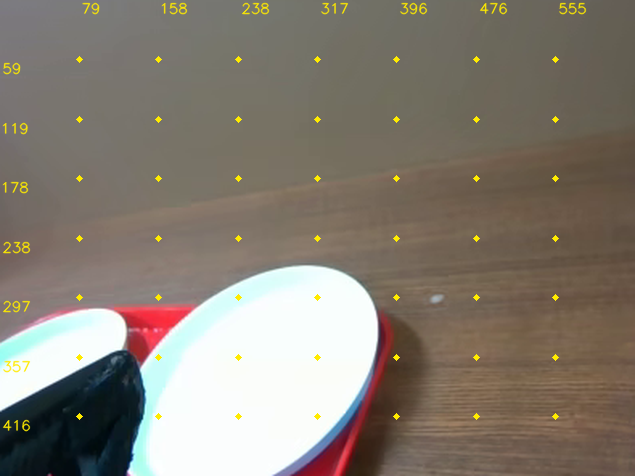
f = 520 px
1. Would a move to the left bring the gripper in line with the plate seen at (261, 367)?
yes
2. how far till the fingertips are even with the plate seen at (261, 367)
21.5 centimeters
